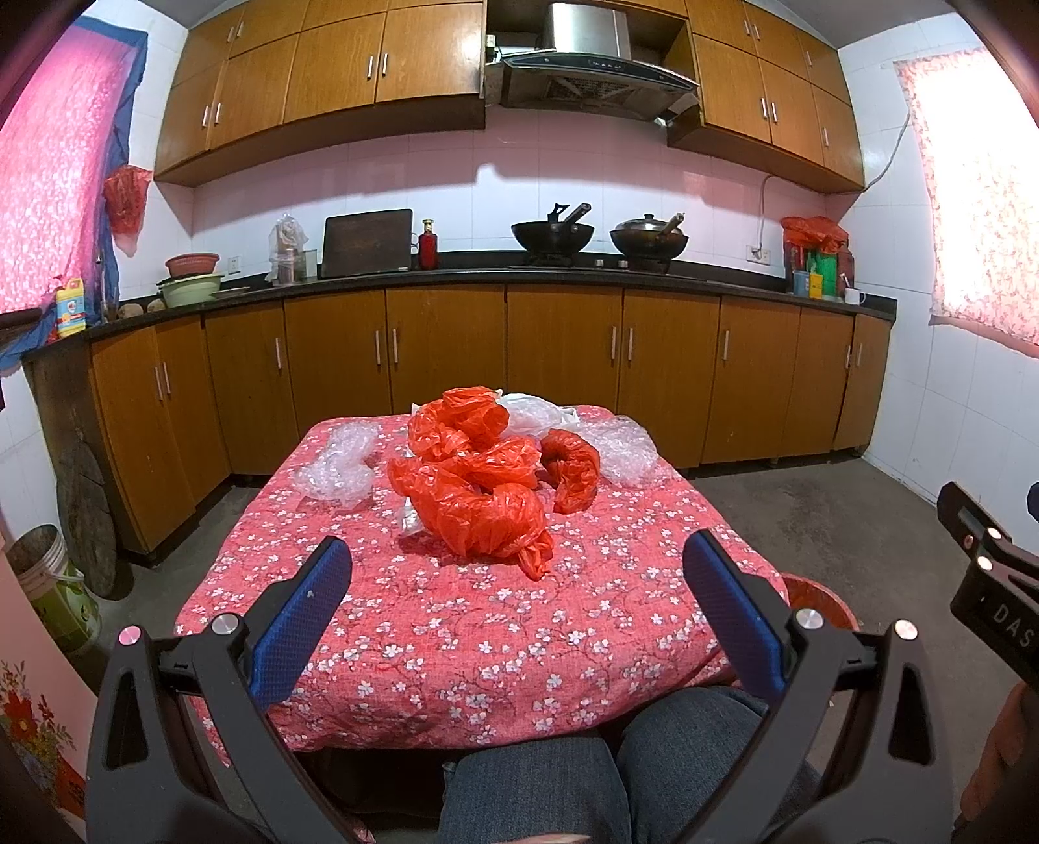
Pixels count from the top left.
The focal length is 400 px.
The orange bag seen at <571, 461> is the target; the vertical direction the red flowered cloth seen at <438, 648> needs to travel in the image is up.
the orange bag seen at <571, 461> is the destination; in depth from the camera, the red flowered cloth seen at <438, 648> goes farther
